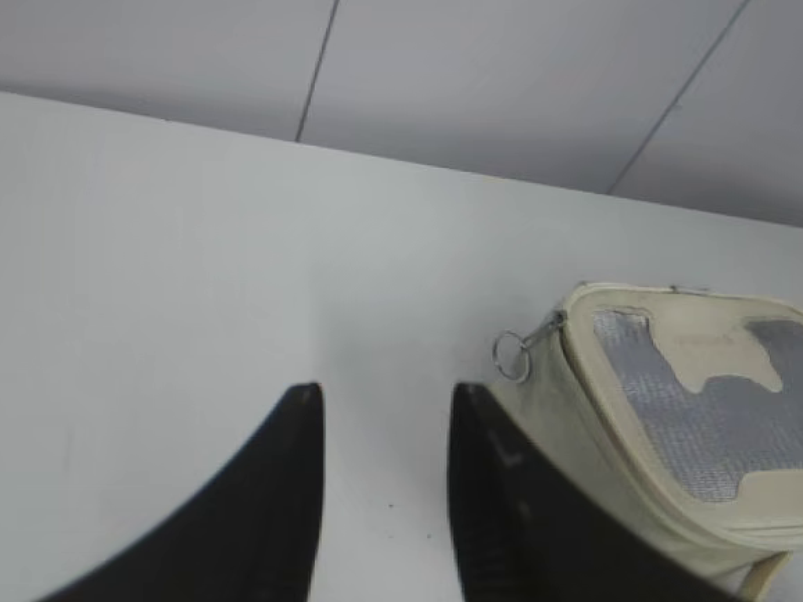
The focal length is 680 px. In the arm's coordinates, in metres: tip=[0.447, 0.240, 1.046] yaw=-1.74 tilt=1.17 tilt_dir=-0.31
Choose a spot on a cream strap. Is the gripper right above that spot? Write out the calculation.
Cream strap: pixel (757, 580)
Going straight down, the gripper lands: below the picture
Error right in the picture ≈ 0.285 m
Error up in the picture ≈ 0.073 m
Picture right, in the arm's axes = (cos(yaw), sin(yaw)) = (cos(-1.74), sin(-1.74)) = (-0.168, -0.986)
Picture up, in the arm's axes = (-sin(yaw), cos(yaw)) = (0.986, -0.168)
Move = error right × picture right + error up × picture up = 0.285 × (-0.168, -0.986) + 0.073 × (0.986, -0.168) = (0.024, -0.293) m
New position = tip + move = (0.447, 0.240) + (0.024, -0.293) = (0.471, -0.053) m
Length of the move = √(0.024² + (-0.293)²) = 0.294 m
Lined up (within 0.02 m)? 0.294 ≥ 0.02, so no
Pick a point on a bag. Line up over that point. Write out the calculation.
Bag: pixel (669, 397)
Going straight down, the gripper lands: below the picture
Error right in the picture ≈ 0.218 m
Error up in the picture ≈ 0.145 m
Picture right, in the arm's axes = (cos(yaw), sin(yaw)) = (cos(-1.74), sin(-1.74)) = (-0.168, -0.986)
Picture up, in the arm's axes = (-sin(yaw), cos(yaw)) = (0.986, -0.168)
Move = error right × picture right + error up × picture up = 0.218 × (-0.168, -0.986) + 0.145 × (0.986, -0.168) = (0.106, -0.239) m
New position = tip + move = (0.447, 0.240) + (0.106, -0.239) = (0.553, 0.001) m
Length of the move = √(0.106² + (-0.239)²) = 0.261 m
Lined up to begin with (within 0.02 m)? 0.261 ≥ 0.02, so no
